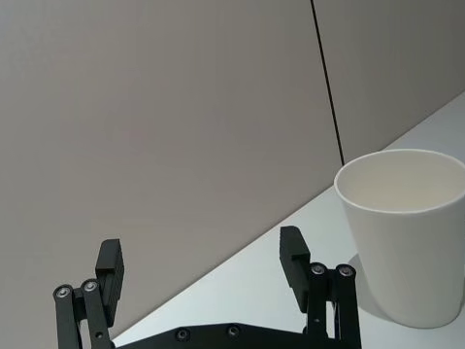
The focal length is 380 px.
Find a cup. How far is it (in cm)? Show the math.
Pixel: (405, 196)
Edges: (392, 318), (406, 149)
Apparent size = sqrt((406 - 392)^2 + (318 - 149)^2) = 170 px
Real size ≈ 13.1 cm
Depth = focal length * real size / apparent size = 380 * 13.1 / 170 = 29.3 cm
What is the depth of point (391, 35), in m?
0.54
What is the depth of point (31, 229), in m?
0.31
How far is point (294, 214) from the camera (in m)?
0.47
